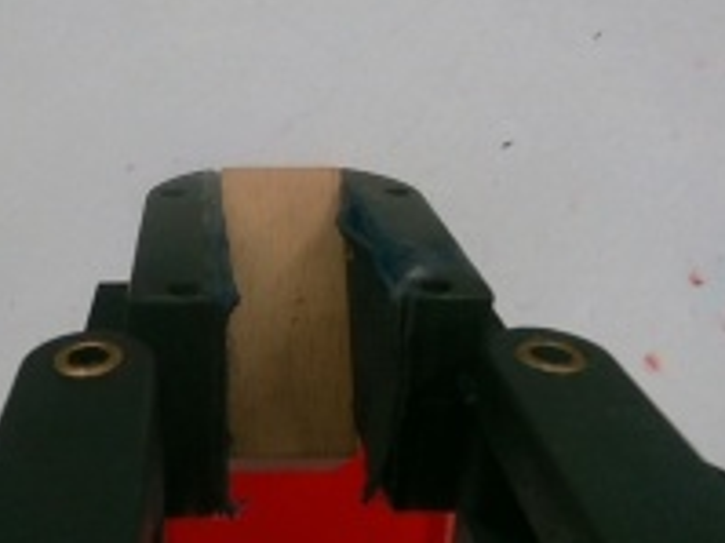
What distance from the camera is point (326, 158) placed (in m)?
0.259

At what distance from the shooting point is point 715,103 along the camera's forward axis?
26.7cm

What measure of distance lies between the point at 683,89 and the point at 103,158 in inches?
7.43

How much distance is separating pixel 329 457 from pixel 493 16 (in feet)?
0.736

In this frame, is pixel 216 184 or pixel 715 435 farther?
pixel 715 435

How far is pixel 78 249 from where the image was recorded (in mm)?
242

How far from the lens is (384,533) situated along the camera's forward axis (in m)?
0.187

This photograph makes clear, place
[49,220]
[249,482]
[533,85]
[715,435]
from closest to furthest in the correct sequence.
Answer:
[249,482] → [715,435] → [49,220] → [533,85]

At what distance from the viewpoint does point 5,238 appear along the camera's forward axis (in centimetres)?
24.4

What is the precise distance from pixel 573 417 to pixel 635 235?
0.599 feet

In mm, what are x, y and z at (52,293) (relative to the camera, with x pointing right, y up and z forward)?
(-96, -7, 234)

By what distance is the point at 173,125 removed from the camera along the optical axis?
26.7cm

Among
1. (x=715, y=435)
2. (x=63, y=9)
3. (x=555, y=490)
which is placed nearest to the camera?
(x=555, y=490)

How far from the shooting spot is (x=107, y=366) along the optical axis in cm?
7.3

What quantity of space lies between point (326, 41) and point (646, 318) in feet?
0.463

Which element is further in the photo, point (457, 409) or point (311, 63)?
point (311, 63)

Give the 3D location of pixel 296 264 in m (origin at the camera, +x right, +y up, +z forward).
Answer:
(-0.009, 0.001, 0.104)

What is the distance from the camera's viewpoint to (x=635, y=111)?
0.873 feet

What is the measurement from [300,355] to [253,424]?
0.035ft

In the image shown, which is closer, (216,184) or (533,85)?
(216,184)

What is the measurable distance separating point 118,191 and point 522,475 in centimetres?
20.8

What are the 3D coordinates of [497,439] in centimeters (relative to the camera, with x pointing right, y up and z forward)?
(1.3, -1.6, 7.9)

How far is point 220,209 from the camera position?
0.100 m
